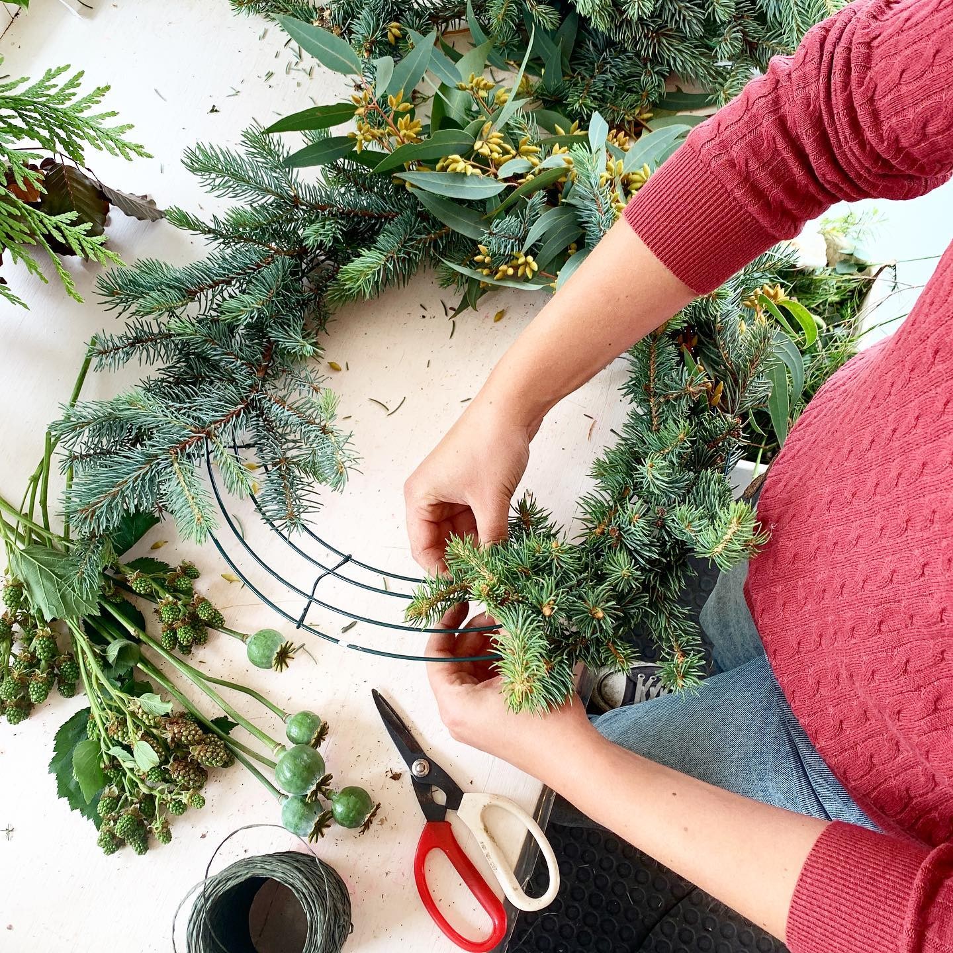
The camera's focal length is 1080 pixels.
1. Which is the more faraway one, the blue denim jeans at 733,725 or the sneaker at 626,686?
the sneaker
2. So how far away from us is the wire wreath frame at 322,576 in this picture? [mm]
about 790 mm
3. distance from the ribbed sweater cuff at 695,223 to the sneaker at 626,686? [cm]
about 58.1 cm
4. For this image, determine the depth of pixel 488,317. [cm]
about 91.9 cm
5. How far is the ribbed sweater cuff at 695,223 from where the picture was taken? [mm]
about 700 mm
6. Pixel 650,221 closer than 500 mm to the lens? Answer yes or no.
no
